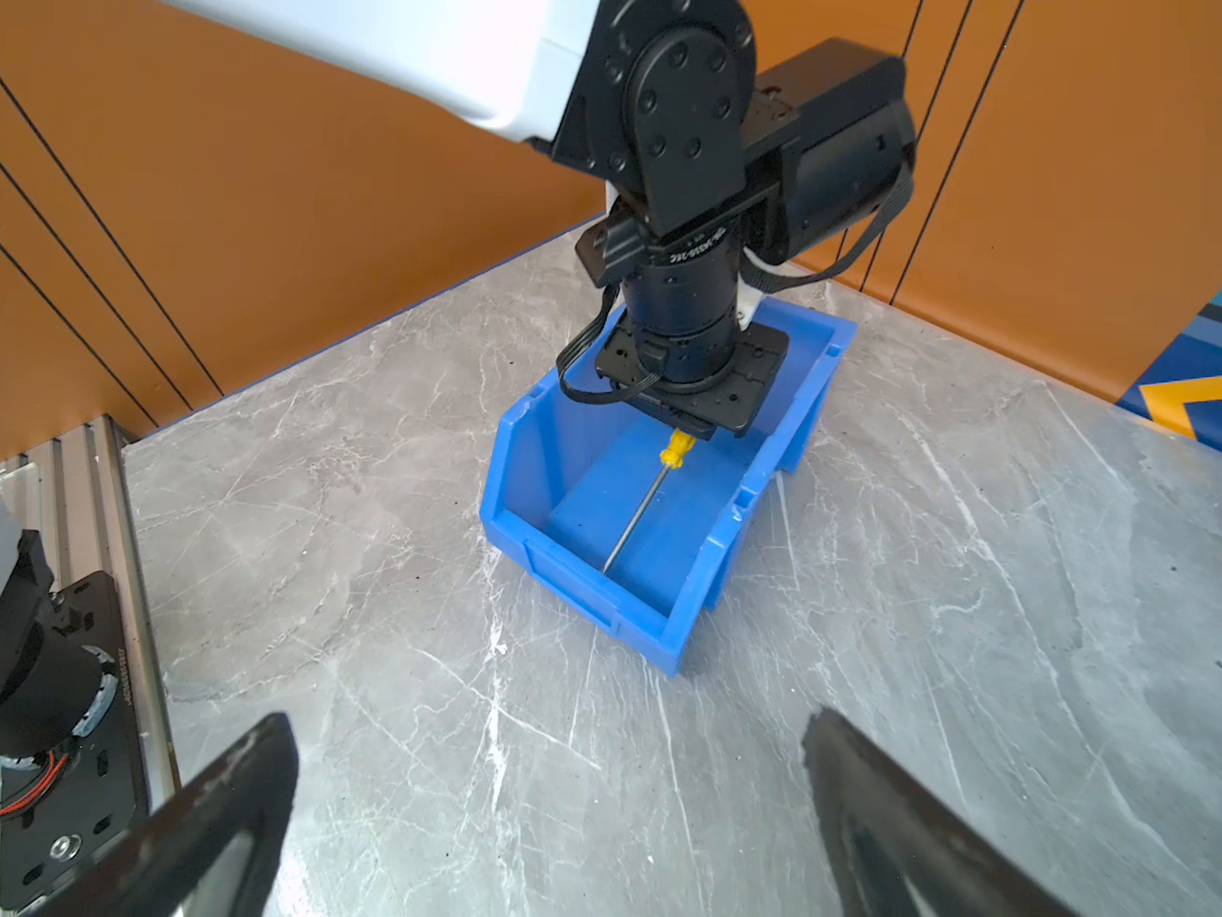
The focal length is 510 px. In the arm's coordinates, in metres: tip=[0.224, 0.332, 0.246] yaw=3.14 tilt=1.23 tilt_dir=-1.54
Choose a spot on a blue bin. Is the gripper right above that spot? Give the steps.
Blue bin: pixel (575, 456)
Where the gripper would land: (591, 884)
Gap right in the picture ≈ 0.005 m, after correcting for the viewing angle (in raw pixels, the point is left of the landing spot)
Gap up in the picture ≈ 0.249 m
Picture right, in the arm's axes = (cos(yaw), sin(yaw)) = (cos(3.14), sin(3.14)) = (-1.000, 0.002)
Picture up, in the arm's axes = (-sin(yaw), cos(yaw)) = (-0.002, -1.000)
Move = gap right · picture right + gap up · picture up = 0.005 · (-1.000, 0.002) + 0.249 · (-0.002, -1.000) = (-0.005, -0.249) m
New position = tip + move = (0.224, 0.332) + (-0.005, -0.249) = (0.219, 0.083) m
Length of the move = √((-0.005)² + (-0.249)²) = 0.249 m
Lined up (within 0.02 m)? 0.249 ≥ 0.02, so no
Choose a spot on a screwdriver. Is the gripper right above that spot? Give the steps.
Screwdriver: pixel (671, 456)
Where the gripper would land: (591, 884)
Gap right in the picture ≈ 0.079 m
Gap up in the picture ≈ 0.237 m
Picture right, in the arm's axes = (cos(yaw), sin(yaw)) = (cos(3.14), sin(3.14)) = (-1.000, 0.002)
Picture up, in the arm's axes = (-sin(yaw), cos(yaw)) = (-0.002, -1.000)
Move = gap right · picture right + gap up · picture up = 0.079 · (-1.000, 0.002) + 0.237 · (-0.002, -1.000) = (-0.079, -0.237) m
New position = tip + move = (0.224, 0.332) + (-0.079, -0.237) = (0.145, 0.095) m
Length of the move = √((-0.079)² + (-0.237)²) = 0.250 m
Lined up (within 0.02 m)? 0.250 ≥ 0.02, so no
